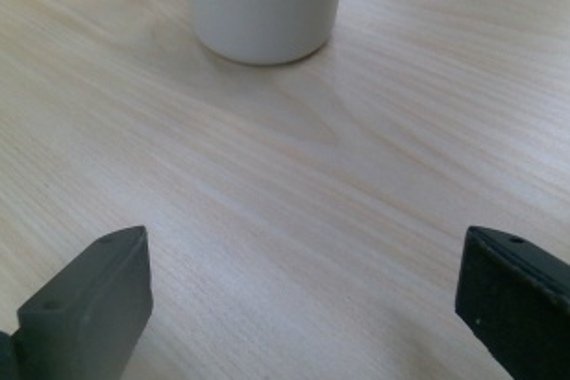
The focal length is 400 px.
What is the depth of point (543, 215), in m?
0.143
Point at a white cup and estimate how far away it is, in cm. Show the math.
Pixel: (256, 32)
Endpoints: (197, 32), (330, 32)
Apparent size = 330 - 197 = 133 px
Actual size ~ 6.1 cm
Depth = focal length * actual size / apparent size = 400 * 6.1 / 133 = 18.3 cm
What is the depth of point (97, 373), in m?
0.069
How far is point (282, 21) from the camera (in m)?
0.165
